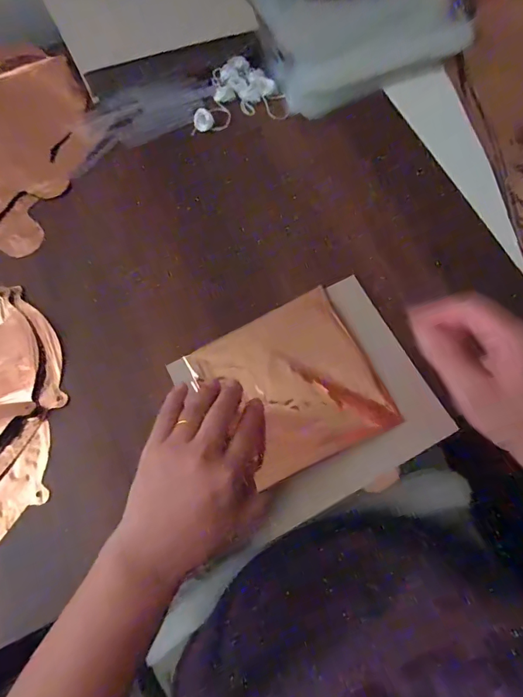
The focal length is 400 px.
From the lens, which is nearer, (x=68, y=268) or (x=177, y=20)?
(x=68, y=268)

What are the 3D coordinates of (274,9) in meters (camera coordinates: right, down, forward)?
(0.014, -0.373, 0.445)

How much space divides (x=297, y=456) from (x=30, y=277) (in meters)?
0.29

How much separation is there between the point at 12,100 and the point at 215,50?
22.6cm

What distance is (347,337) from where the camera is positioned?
358 millimetres

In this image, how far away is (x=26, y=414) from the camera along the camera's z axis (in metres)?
0.33

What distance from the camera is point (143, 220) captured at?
0.41 meters

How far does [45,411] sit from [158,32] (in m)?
0.42

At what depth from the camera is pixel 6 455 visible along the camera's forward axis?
32.4cm

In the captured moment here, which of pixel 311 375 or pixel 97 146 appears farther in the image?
pixel 97 146

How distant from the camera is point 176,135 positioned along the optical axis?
0.44m

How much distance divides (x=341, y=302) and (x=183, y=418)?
0.580 feet

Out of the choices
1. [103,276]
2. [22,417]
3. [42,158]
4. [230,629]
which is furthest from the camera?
[42,158]

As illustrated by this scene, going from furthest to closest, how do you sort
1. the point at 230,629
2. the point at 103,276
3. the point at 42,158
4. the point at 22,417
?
the point at 42,158, the point at 103,276, the point at 22,417, the point at 230,629

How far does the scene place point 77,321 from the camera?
361mm

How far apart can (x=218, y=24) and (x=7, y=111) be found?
0.25 m

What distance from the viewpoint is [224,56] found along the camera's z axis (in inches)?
17.78

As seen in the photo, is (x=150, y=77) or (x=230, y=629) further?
(x=150, y=77)

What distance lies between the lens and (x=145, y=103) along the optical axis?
44.2cm

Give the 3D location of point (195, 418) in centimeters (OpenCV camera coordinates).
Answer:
(-4.9, 5.2, 30.0)

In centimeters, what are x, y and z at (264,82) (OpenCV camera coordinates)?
(0.3, -29.4, 44.7)

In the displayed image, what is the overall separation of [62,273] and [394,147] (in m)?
0.37

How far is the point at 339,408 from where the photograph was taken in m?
0.34
